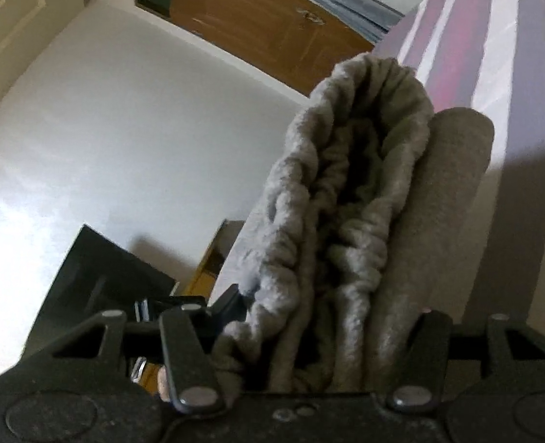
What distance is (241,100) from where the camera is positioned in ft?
7.787

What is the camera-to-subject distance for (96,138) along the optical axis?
6.779 ft

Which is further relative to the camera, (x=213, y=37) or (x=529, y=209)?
(x=213, y=37)

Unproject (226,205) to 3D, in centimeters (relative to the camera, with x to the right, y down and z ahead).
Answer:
(-27.7, -9.7, 218.6)

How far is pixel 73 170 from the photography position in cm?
198.5

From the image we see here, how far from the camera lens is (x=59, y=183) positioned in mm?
1944

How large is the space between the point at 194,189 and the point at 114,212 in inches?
20.00

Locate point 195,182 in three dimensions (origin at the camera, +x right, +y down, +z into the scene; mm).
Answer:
(-471, -230, 2167)

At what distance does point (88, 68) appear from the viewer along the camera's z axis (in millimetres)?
2151

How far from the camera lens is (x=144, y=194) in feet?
6.793

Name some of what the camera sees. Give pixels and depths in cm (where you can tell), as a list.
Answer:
- wooden door [248, 19]: 203.8 cm
- gathered elastic waistband [346, 179]
- dark box [103, 272]: 165.5 cm

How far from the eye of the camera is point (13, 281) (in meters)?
1.724

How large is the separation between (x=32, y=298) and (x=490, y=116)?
2.229 m

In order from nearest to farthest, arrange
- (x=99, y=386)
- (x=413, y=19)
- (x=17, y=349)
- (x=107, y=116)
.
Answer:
(x=99, y=386), (x=413, y=19), (x=17, y=349), (x=107, y=116)

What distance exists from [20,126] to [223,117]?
1.425 m

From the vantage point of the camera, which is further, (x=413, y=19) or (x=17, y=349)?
(x=17, y=349)

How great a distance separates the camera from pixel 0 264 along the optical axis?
1721 millimetres

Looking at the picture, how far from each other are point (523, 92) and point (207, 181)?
204.0 cm
